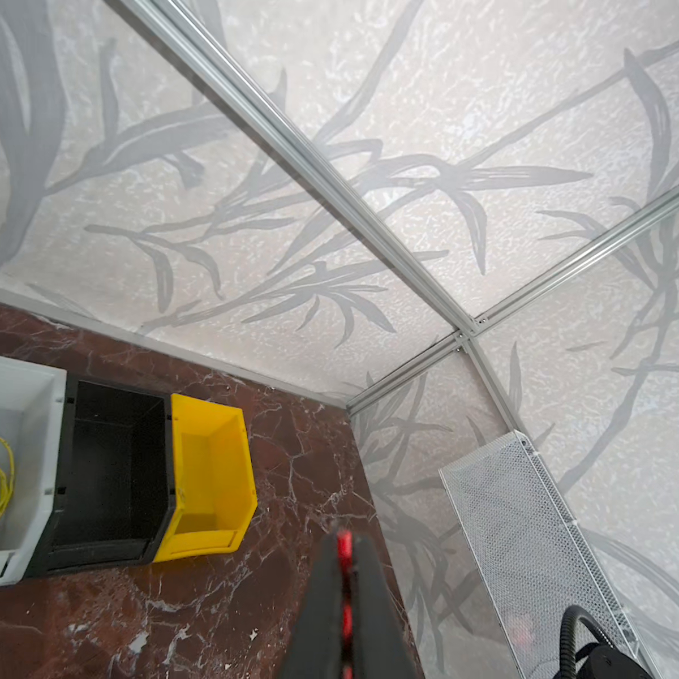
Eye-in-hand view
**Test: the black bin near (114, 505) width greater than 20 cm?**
No.

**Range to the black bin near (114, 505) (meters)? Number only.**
0.455

